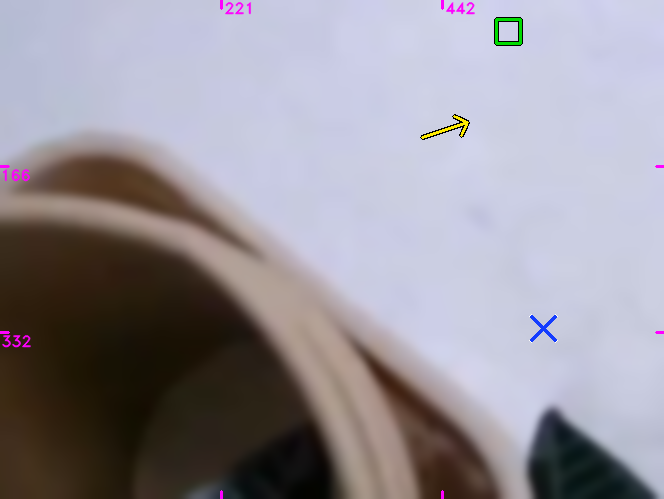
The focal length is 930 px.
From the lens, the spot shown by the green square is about 0.268 metres away.
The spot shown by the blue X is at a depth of 0.245 metres.
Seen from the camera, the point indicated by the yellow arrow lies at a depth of 0.264 metres.
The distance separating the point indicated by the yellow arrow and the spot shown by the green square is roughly 0.029 metres.
